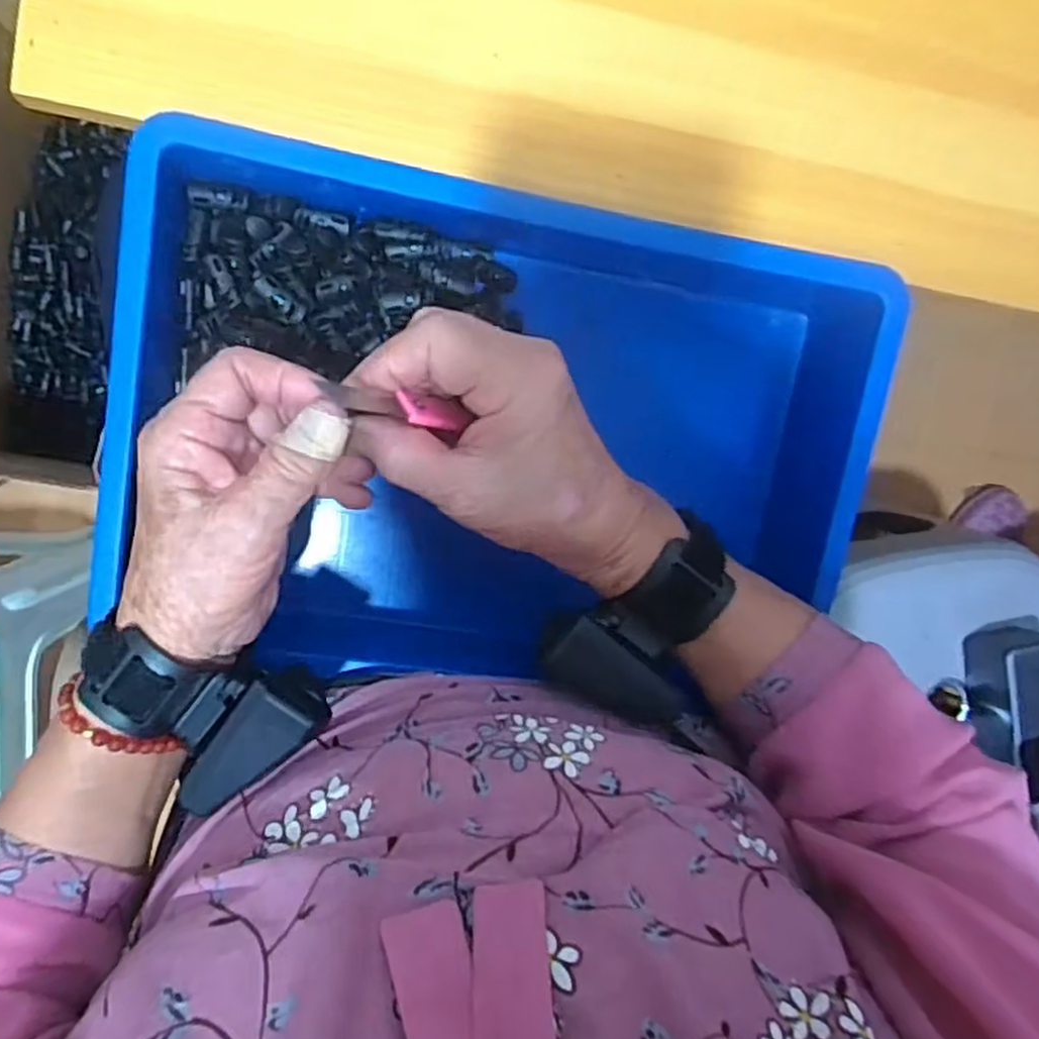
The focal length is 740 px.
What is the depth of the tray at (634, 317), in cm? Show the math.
Opposite edges: (107, 368), (852, 528)
Physical size ≈ 40.3 cm
Apparent size = √((852 - 107)² + (528 - 368)²) = 762 px
Distance = focal length × physical size / apparent size = 740 × 40.3 / 762 = 39.1 cm
